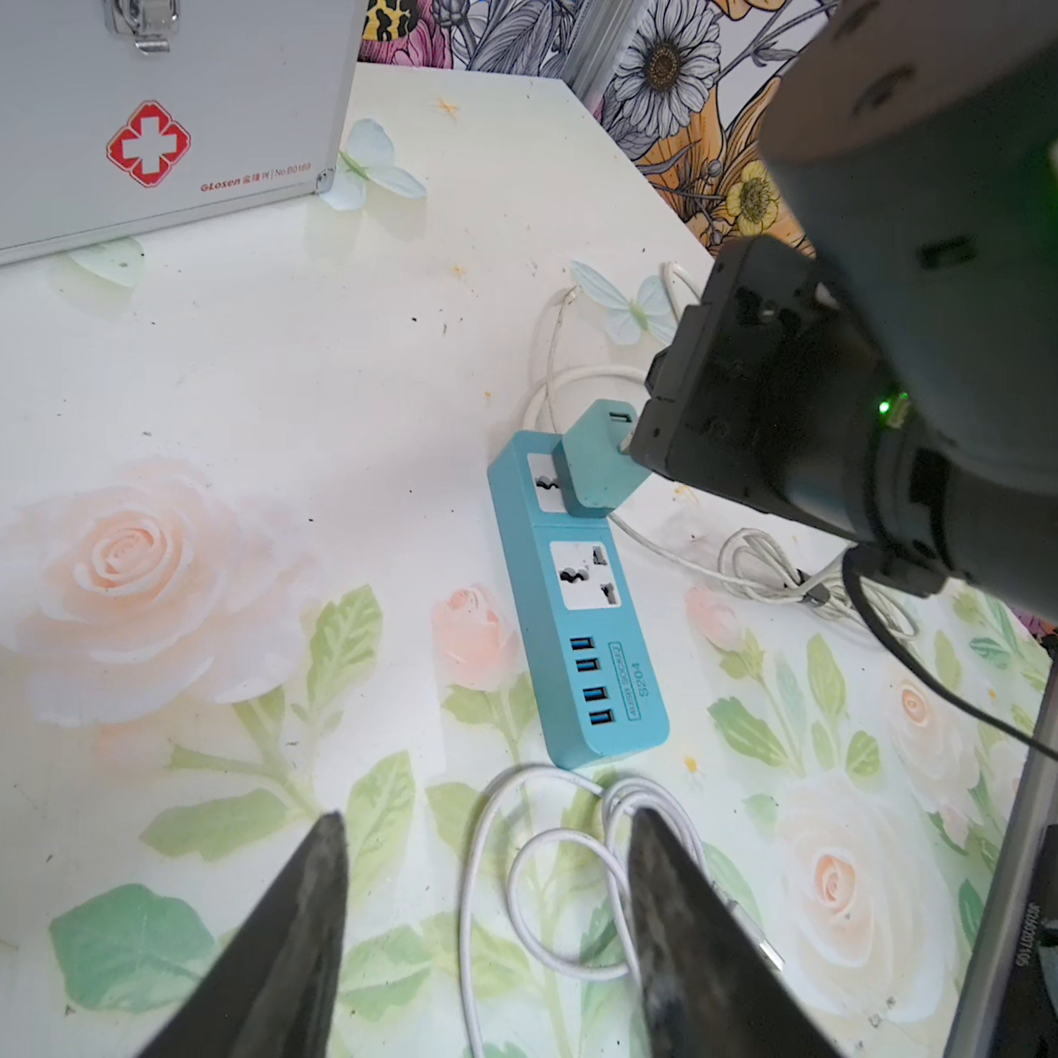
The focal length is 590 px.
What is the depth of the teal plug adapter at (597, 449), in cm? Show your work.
Actual size ≈ 5.0 cm
Edges: (588, 407), (611, 510)
Size in the image = √((611 − 588)² + (510 − 407)²) = 106 px
Distance = focal length × actual size / size in the image = 590 × 5.0 / 106 = 27.8 cm
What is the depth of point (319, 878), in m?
0.078
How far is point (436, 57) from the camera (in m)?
0.575
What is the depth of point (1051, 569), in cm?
10.8
